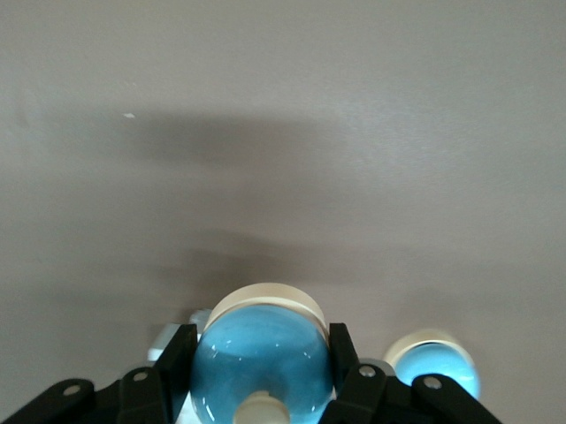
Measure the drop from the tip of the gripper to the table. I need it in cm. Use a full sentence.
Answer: The fingertips are 9.1cm off the table.
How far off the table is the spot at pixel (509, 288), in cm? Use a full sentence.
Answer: Relative to the table, the height of the spot at pixel (509, 288) is 0.0cm.
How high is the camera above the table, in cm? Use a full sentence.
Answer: The lens's height over the table is 23.9cm.
